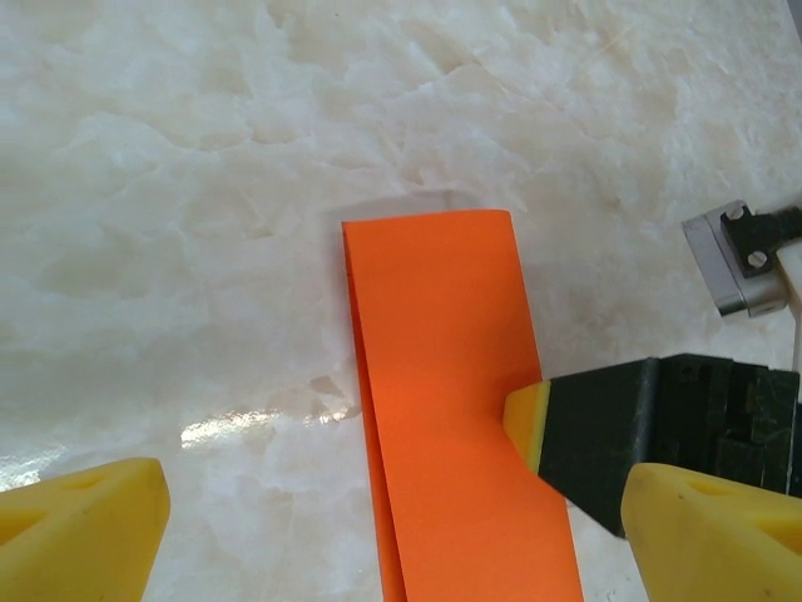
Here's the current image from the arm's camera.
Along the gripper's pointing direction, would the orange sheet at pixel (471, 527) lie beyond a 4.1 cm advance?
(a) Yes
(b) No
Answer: a
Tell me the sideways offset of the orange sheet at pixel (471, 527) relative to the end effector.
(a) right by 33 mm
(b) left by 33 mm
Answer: a
